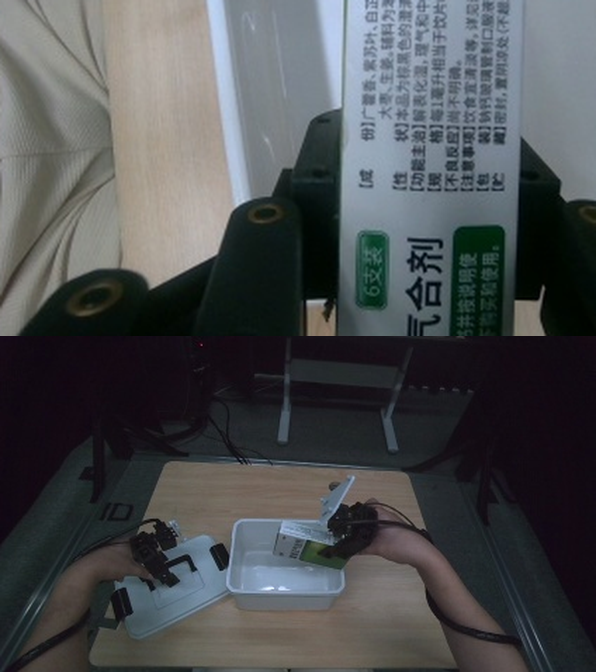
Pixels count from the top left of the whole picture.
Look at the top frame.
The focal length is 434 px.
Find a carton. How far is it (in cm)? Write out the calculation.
Pixel: (434, 86)
Edge pixels: (341, 123), (518, 126)
Span in the image = √((518 − 341)² + (126 − 123)²) = 177 px
True span ≈ 2.9 cm
Distance = focal length × true span / span in the image = 434 × 2.9 / 177 = 7.1 cm
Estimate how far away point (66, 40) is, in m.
0.34
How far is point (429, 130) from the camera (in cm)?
7.1
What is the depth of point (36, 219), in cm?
31.7
